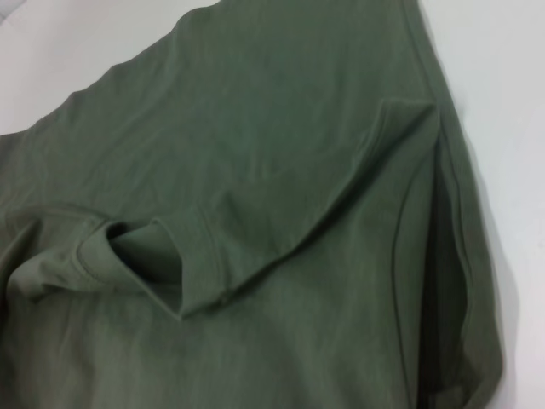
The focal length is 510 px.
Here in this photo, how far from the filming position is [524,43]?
0.865ft

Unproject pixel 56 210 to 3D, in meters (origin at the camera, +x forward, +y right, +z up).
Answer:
(0.477, -0.202, -0.003)

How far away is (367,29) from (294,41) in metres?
0.068

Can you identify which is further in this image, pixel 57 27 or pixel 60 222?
pixel 57 27

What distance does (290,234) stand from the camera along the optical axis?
284 millimetres

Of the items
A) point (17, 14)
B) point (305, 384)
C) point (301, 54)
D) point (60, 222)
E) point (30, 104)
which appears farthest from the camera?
point (17, 14)

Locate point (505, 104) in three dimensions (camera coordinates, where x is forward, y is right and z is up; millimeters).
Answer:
(251, 110, 49)

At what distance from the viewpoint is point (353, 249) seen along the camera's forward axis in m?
0.255

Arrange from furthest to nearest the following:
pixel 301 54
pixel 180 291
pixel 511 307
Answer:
pixel 301 54 → pixel 180 291 → pixel 511 307

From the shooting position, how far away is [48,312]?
1.301 feet

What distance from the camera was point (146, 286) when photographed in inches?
13.46

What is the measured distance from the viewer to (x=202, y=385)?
0.871 feet

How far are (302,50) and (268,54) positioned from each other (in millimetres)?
37

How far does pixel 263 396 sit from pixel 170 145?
0.242 m

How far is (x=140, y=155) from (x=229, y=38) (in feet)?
0.428

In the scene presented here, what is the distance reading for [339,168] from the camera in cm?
29.0

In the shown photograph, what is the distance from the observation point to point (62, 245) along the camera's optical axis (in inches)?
16.88

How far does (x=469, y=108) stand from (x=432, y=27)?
0.248ft

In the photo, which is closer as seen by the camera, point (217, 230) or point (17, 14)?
point (217, 230)

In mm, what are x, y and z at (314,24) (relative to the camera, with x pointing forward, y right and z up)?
(390, 28, 137)

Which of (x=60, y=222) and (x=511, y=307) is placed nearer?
(x=511, y=307)

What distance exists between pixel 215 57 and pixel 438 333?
329 mm

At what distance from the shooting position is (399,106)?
0.933ft
